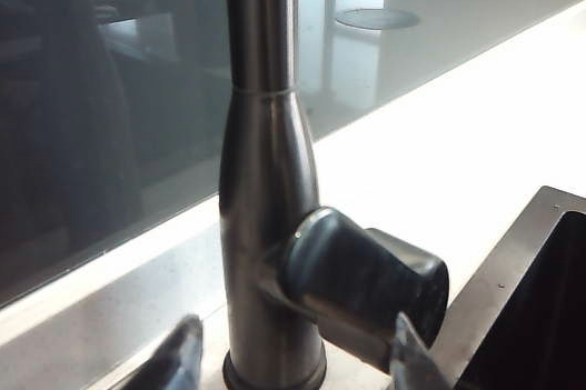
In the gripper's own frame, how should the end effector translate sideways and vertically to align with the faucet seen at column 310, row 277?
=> 0.3 cm left, 3.8 cm down
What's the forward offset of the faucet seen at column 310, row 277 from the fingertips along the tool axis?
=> 5.3 cm
